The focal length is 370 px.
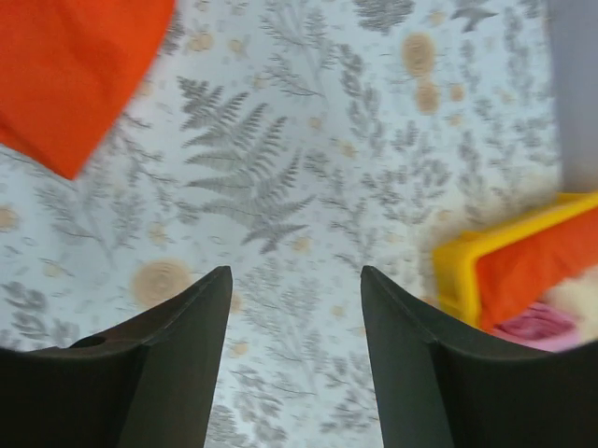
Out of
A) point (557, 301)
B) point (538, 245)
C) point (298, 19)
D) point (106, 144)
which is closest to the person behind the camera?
point (106, 144)

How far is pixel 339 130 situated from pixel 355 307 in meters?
0.171

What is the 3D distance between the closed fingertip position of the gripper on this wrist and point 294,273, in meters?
0.186

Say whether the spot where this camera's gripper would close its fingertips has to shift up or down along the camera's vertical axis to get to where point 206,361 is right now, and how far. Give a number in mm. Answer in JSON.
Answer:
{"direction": "down", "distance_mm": 21}

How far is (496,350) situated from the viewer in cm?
6.6

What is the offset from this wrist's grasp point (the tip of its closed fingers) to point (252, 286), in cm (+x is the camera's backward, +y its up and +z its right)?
(-17.2, -3.2, -3.9)

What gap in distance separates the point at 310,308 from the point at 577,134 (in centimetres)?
37.8

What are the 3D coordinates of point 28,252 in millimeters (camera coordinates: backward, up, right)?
(-259, -17, -193)

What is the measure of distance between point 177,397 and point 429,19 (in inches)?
15.34

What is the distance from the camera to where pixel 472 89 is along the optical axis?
37.9 cm

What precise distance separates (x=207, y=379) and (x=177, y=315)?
0.030 meters

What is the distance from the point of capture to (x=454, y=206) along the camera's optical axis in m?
0.390

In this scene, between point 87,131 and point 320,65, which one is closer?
point 87,131

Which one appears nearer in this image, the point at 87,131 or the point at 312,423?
the point at 87,131

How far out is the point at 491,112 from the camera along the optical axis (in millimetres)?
391

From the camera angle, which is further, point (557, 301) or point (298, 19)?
point (557, 301)

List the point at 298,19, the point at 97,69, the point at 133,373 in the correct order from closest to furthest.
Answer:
the point at 133,373
the point at 97,69
the point at 298,19

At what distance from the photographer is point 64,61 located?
0.233 metres

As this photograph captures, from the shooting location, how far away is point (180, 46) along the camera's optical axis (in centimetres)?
27.6

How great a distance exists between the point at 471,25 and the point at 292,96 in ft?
0.690

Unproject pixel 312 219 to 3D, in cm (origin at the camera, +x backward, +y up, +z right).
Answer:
(-33.4, 0.8, 1.2)

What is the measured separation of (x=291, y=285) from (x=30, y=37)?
0.259 m

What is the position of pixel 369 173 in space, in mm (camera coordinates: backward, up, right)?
(-348, 52, 66)

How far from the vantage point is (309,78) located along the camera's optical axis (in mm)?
315

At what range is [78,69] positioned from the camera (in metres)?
0.235

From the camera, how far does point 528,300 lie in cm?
36.3

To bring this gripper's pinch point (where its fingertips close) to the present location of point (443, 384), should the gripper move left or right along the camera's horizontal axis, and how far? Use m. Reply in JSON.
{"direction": "right", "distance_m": 0.027}
